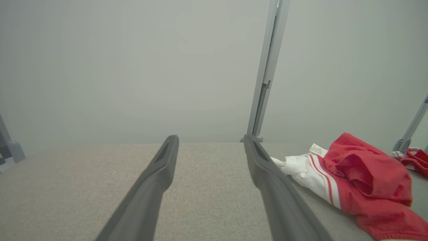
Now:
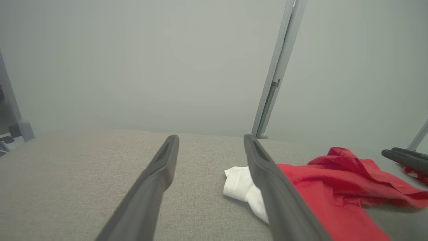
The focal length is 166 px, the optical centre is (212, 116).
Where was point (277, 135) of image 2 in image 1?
[272, 136]
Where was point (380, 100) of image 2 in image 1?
[371, 93]
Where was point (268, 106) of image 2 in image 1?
[261, 108]
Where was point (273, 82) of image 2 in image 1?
[263, 84]
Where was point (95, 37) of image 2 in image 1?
[80, 52]
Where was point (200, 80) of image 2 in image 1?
[191, 87]
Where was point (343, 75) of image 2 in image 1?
[332, 71]
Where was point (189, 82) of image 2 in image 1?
[179, 90]
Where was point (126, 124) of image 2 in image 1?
[118, 137]
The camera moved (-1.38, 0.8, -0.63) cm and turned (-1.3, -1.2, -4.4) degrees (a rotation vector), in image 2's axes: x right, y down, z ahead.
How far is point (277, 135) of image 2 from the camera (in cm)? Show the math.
In image 1: (272, 136)
Lens distortion: small
Without the rotation = (272, 136) rotated by (1.3, 1.2, 4.4) degrees = (274, 137)
Disparity in x = 274 - 277 = -3 px, too small to triangulate
Estimated depth ≈ 79.1 cm
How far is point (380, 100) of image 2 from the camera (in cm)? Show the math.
In image 1: (371, 93)
Lens distortion: too large to triangulate
Estimated depth ≈ 74.5 cm
